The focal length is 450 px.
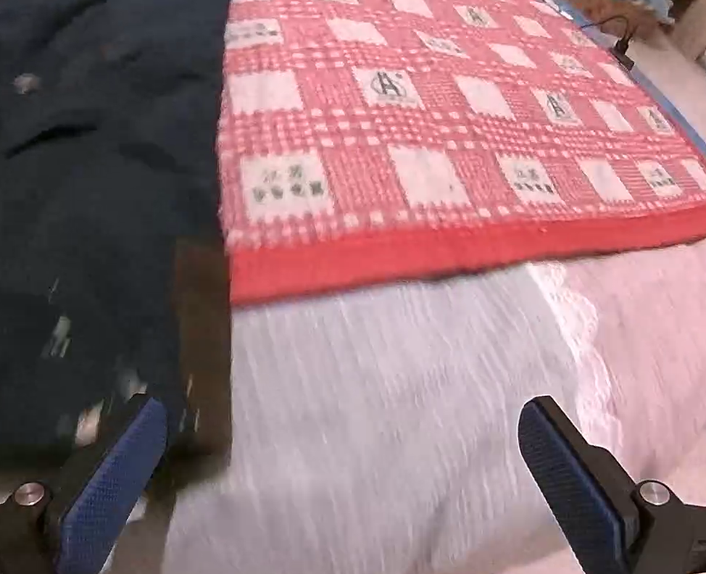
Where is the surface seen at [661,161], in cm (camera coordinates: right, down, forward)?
(28.3, -11.2, 32.7)

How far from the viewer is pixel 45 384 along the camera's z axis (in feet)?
0.363

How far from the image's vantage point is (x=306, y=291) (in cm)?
18.8

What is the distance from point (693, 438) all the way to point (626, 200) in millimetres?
175

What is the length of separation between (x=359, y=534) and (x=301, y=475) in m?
0.031

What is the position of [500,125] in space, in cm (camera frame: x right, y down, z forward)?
(10.2, -11.1, 28.3)

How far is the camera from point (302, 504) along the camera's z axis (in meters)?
0.144

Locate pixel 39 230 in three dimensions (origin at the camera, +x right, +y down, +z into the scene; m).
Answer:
(-0.124, -0.021, 0.144)

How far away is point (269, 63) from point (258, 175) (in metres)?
0.105

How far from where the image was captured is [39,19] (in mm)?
229

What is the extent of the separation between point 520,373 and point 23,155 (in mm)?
257

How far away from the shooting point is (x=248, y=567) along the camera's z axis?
128mm

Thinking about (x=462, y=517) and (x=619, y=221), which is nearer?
(x=462, y=517)

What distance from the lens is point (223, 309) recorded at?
0.534ft

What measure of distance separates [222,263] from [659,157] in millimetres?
387

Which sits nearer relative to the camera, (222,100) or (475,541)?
(475,541)

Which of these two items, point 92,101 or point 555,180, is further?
point 555,180

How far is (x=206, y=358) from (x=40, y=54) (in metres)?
0.246

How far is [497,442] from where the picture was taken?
171 millimetres

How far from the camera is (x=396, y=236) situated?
0.211 metres

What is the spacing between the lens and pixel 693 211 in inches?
11.80

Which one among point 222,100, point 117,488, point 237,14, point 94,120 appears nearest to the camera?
point 117,488

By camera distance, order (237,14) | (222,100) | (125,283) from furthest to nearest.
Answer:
(237,14) → (222,100) → (125,283)
